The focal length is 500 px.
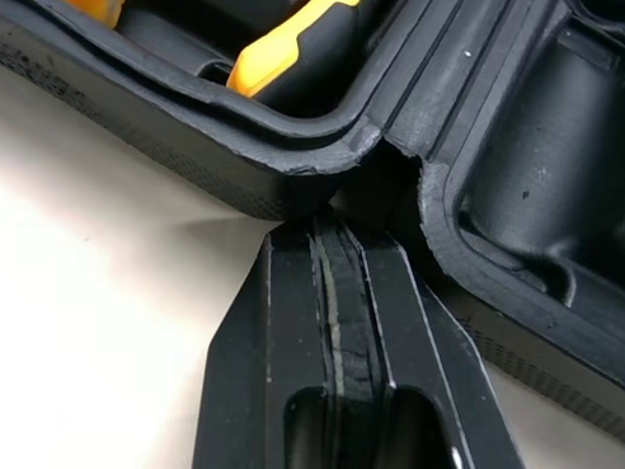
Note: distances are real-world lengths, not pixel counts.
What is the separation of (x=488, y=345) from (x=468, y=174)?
2.8 cm

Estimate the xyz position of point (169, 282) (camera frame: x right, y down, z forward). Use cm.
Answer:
(-2.7, 0.9, 9.4)

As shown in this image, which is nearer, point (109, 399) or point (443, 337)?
point (443, 337)

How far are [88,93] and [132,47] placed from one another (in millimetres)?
13

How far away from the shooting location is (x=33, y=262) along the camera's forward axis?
90 mm

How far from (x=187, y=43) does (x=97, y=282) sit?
5.1 centimetres

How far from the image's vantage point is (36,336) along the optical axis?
0.280ft

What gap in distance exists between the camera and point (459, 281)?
0.07 metres

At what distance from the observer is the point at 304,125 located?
0.07 m

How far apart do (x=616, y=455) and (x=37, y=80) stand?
0.431 feet

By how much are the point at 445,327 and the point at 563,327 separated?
0.069ft

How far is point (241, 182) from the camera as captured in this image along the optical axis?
0.08 metres

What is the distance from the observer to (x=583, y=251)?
0.09 metres

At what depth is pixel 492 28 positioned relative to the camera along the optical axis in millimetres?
93

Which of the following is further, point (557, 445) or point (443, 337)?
point (557, 445)

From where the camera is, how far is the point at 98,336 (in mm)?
87

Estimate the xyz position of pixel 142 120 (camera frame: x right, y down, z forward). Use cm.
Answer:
(-2.6, -1.8, 7.6)

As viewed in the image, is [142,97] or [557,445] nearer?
[142,97]

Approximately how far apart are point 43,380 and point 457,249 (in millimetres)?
71

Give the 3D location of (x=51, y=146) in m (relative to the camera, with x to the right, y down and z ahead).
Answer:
(-0.053, -0.018, 0.099)

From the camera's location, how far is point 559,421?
99 millimetres
